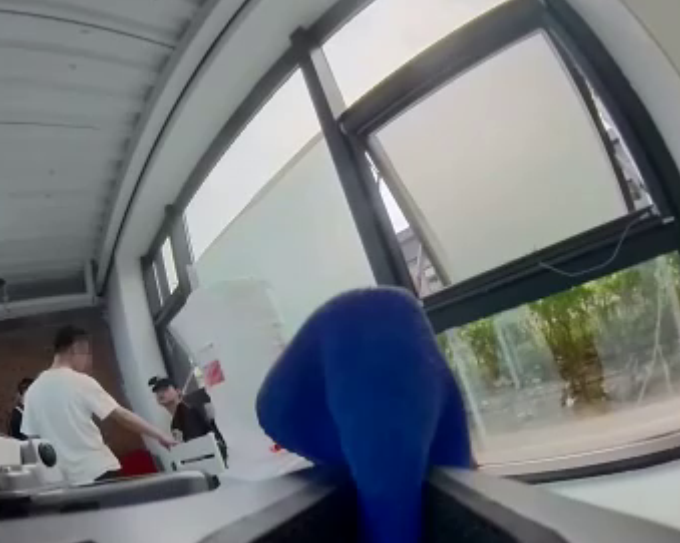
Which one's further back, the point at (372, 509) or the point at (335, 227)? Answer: Looking at the point at (372, 509) and the point at (335, 227), the one further back is the point at (335, 227).
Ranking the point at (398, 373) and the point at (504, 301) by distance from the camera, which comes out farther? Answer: Between the point at (504, 301) and the point at (398, 373), the one that lies farther from the camera is the point at (504, 301).
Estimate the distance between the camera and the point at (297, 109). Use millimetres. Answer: The camera is separated from the point at (297, 109) by 1524 millimetres.
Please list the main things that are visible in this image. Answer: People, windows, plants, a ceiling, a blue object
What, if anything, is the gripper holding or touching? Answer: A soft-looking blue item, possibly fabric
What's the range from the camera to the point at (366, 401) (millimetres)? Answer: The estimated depth of the point at (366, 401) from the camera is 90 millimetres.
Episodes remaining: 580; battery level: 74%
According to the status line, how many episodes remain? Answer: 580 episodes
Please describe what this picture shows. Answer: The picture shows a tilted view of a room with large windows, greenery outside, several people in the background, and a blue object between dark gripper jaws in the foreground.
